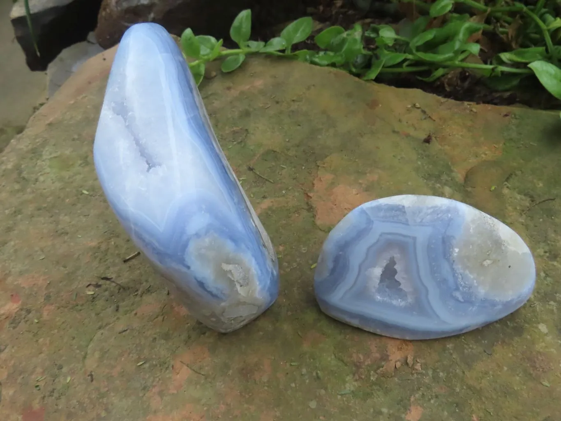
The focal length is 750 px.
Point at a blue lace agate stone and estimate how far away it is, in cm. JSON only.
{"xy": [179, 184], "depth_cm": 27.0}
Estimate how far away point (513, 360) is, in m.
0.323
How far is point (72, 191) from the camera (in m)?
0.382
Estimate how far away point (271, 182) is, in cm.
37.9
